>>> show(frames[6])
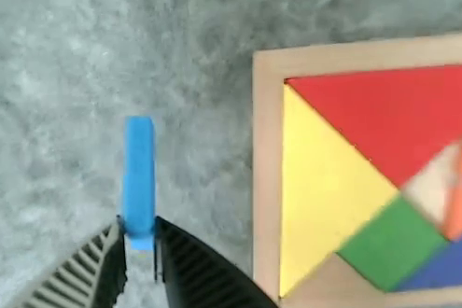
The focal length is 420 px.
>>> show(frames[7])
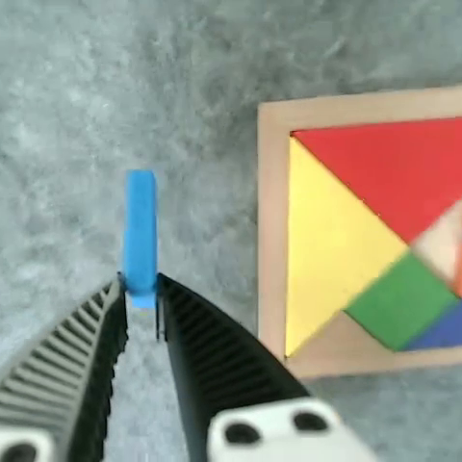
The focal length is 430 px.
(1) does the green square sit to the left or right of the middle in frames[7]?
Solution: right
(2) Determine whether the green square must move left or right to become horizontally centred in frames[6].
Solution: left
